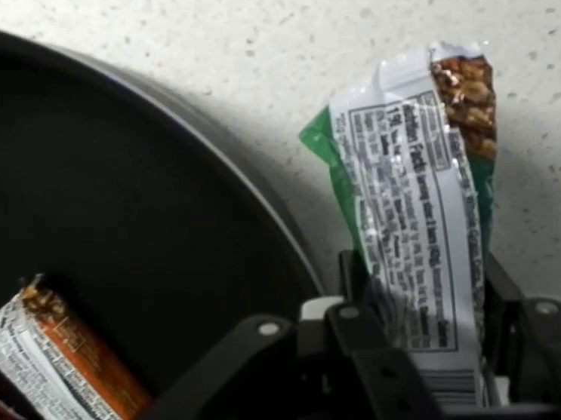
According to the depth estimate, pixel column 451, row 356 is 5.8 inches from the camera.
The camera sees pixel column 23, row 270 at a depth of 10.4 inches.
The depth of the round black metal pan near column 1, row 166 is 9.8 inches.
